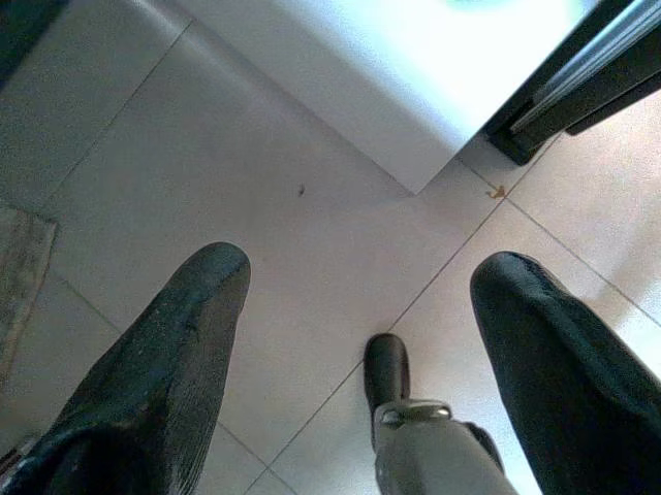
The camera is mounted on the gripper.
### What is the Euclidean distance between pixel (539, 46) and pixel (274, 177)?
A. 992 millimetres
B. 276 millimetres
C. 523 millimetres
C. 523 millimetres

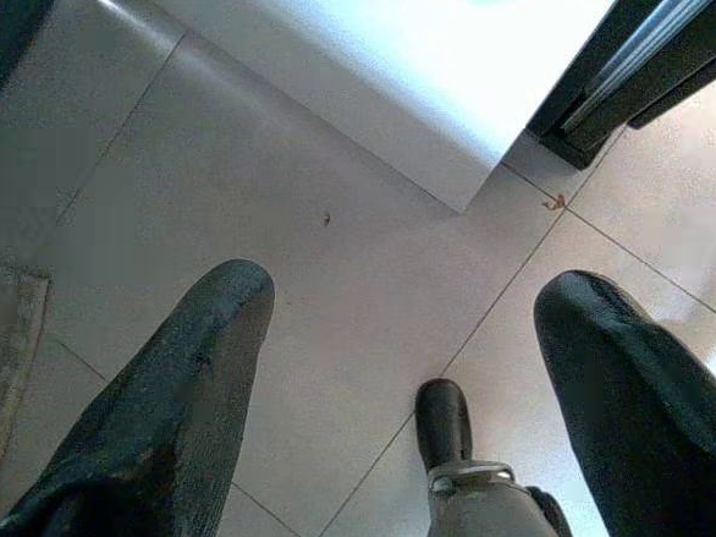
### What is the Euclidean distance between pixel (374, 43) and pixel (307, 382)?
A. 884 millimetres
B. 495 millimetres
B. 495 millimetres

